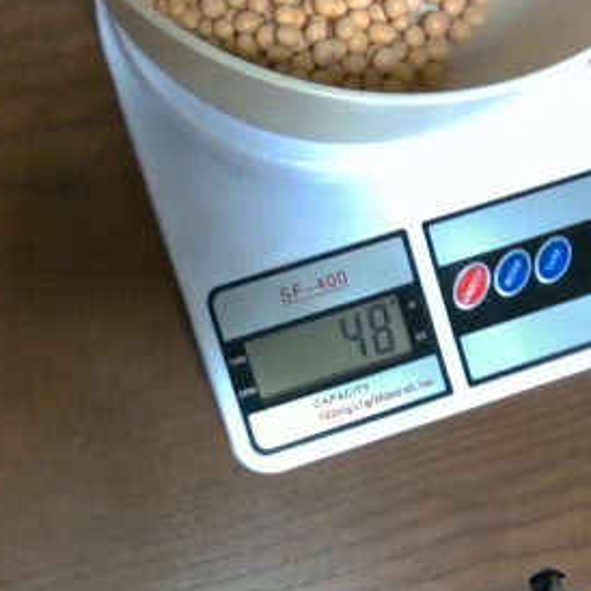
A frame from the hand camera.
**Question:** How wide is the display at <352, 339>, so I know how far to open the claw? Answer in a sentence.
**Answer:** I'd put it at 0.8 inches.

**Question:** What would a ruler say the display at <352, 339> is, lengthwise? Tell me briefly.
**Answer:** 2.0 inches end to end.

